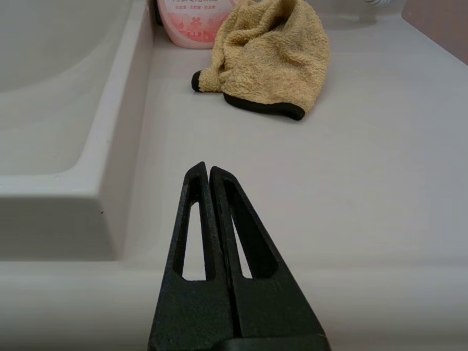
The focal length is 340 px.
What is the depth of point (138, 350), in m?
0.181
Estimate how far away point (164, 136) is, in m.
0.290
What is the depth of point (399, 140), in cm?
28.5
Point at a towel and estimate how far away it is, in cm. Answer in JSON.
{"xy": [265, 71], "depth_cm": 32.2}
